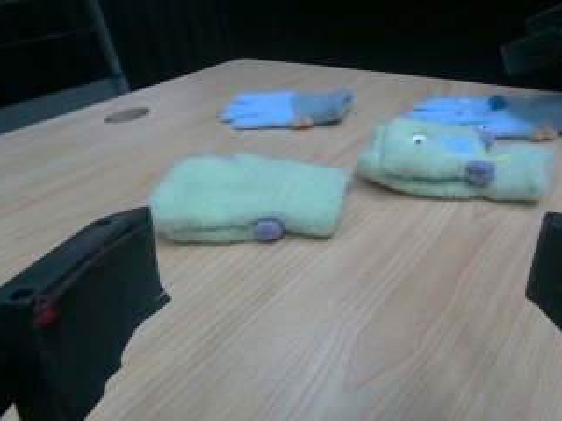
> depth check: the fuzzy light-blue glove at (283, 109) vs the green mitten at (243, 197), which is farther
The fuzzy light-blue glove
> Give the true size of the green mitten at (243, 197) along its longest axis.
110 millimetres
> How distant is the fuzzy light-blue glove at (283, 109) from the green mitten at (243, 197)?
178 millimetres
